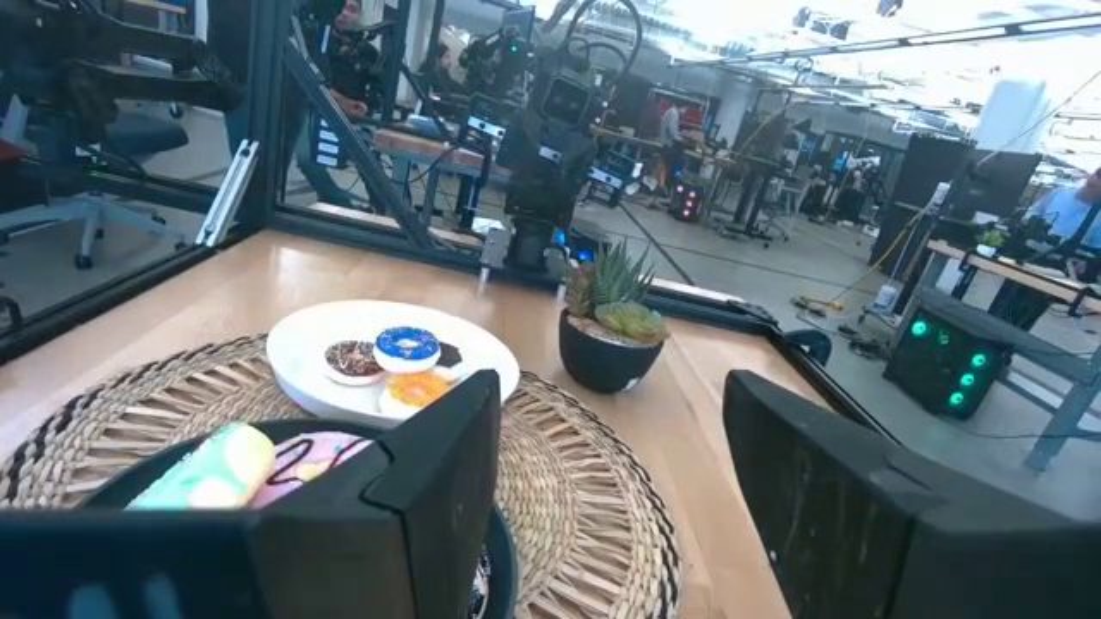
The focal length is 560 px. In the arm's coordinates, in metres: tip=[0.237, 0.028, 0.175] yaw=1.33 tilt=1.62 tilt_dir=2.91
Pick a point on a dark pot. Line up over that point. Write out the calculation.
Dark pot: pixel (606, 367)
Where the gripper would land: below the image
Offset right in the image ≈ 0.074 m
Offset up in the image ≈ 0.372 m
Image right, in the arm's axes = (cos(yaw), sin(yaw)) = (cos(1.33), sin(1.33)) = (0.238, 0.971)
Image up, in the arm's axes = (-sin(yaw), cos(yaw)) = (-0.971, 0.238)
Move = offset right × image right + offset up × image up = 0.074 × (0.238, 0.971) + 0.372 × (-0.971, 0.238) = (-0.344, 0.160) m
New position = tip + move = (0.237, 0.028) + (-0.344, 0.160) = (-0.107, 0.188) m
Distance to move = √((-0.344)² + 0.160²) = 0.379 m
Lined up before moving (within 0.02 m)? 0.379 ≥ 0.02, so no
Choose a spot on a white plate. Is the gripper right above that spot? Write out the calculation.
White plate: pixel (331, 324)
Where the gripper would land: below the image
Offset right in the image ≈ -0.170 m
Offset up in the image ≈ 0.355 m
Image right, in the arm's axes = (cos(yaw), sin(yaw)) = (cos(1.33), sin(1.33)) = (0.238, 0.971)
Image up, in the arm's axes = (-sin(yaw), cos(yaw)) = (-0.971, 0.238)
Move = offset right × image right + offset up × image up = -0.170 × (0.238, 0.971) + 0.355 × (-0.971, 0.238) = (-0.385, -0.081) m
New position = tip + move = (0.237, 0.028) + (-0.385, -0.081) = (-0.148, -0.053) m
Distance to move = √((-0.385)² + (-0.081)²) = 0.393 m
Lined up (within 0.02 m)? 0.393 ≥ 0.02, so no
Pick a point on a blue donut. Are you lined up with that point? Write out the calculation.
Blue donut: pixel (406, 343)
Where the gripper would land: below the image
Offset right in the image ≈ -0.093 m
Offset up in the image ≈ 0.298 m
Image right, in the arm's axes = (cos(yaw), sin(yaw)) = (cos(1.33), sin(1.33)) = (0.238, 0.971)
Image up, in the arm's axes = (-sin(yaw), cos(yaw)) = (-0.971, 0.238)
Move = offset right × image right + offset up × image up = -0.093 × (0.238, 0.971) + 0.298 × (-0.971, 0.238) = (-0.311, -0.019) m
New position = tip + move = (0.237, 0.028) + (-0.311, -0.019) = (-0.074, 0.009) m
Distance to move = √((-0.311)² + (-0.019)²) = 0.312 m
Lined up (within 0.02 m)? 0.312 ≥ 0.02, so no
